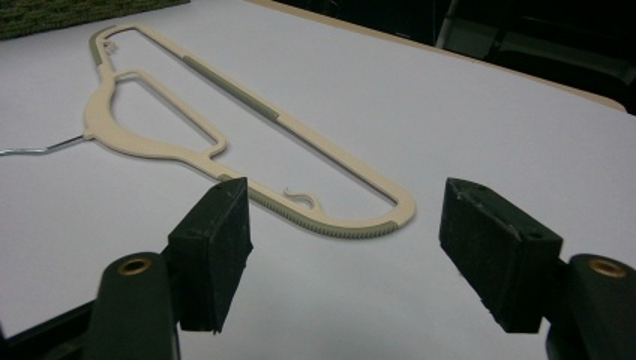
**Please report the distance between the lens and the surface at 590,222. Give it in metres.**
about 0.228 metres

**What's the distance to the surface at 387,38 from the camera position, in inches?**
about 19.5 inches

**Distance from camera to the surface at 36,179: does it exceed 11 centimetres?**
yes

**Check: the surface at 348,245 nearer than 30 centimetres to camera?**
yes

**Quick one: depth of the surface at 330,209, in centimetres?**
about 21.4 centimetres

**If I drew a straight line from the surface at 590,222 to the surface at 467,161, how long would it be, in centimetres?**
about 9.2 centimetres

